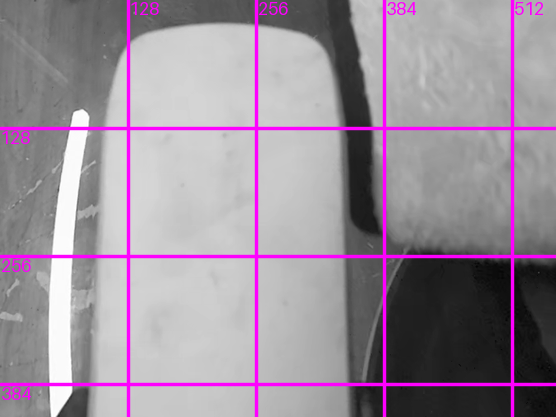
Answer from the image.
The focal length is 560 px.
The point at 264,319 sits 10 cm from the camera.
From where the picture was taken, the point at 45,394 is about 31 cm away.
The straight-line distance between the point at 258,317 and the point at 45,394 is 26 cm.
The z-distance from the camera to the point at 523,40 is 12 cm.
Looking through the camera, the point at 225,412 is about 9 cm away.
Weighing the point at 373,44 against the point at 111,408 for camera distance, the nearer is the point at 111,408.
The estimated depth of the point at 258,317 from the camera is 10 cm.
